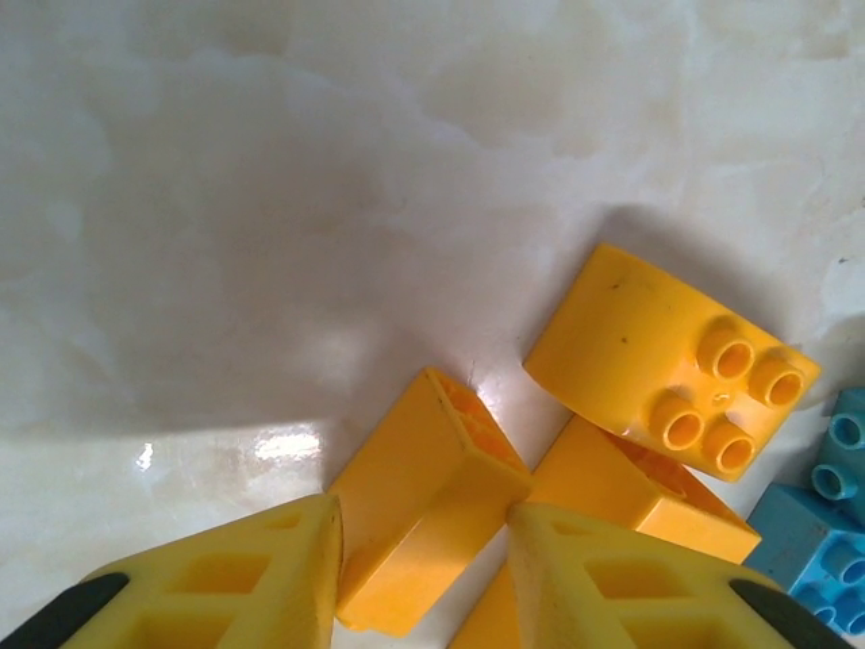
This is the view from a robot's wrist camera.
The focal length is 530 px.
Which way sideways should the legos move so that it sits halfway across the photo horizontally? left
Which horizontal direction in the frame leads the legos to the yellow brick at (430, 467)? left
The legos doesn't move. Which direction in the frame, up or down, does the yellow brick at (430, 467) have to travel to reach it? up
